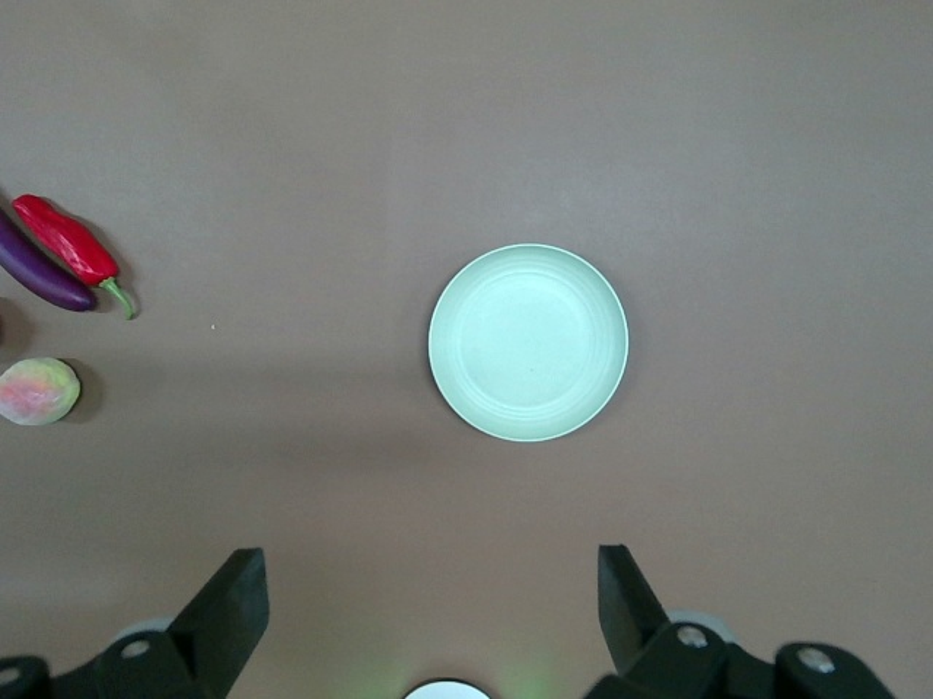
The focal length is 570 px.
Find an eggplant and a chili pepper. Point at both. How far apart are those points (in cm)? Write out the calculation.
Eggplant: pixel (24, 261), depth ≈ 61.5 cm
Chili pepper: pixel (66, 236), depth ≈ 61.9 cm
Gap across the image ≈ 5.2 cm
Depth gap = 61.9 - 61.5 = 0.4 cm
Straight-line distance = √(gap across the image² + depth gap²) = √(5.2² + 0.4²) = 5.2 cm
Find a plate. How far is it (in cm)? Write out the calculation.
Position in the image: (529, 331)
Edges: (429, 342), (627, 342)
Span in the image = 627 - 429 = 198 px
Actual span ≈ 22.4 cm
Depth = focal length · actual span / span in the image = 570 · 22.4 / 198 = 64.5 cm
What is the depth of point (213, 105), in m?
0.631
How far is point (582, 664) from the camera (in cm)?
71.0
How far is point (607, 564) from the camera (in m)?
0.142
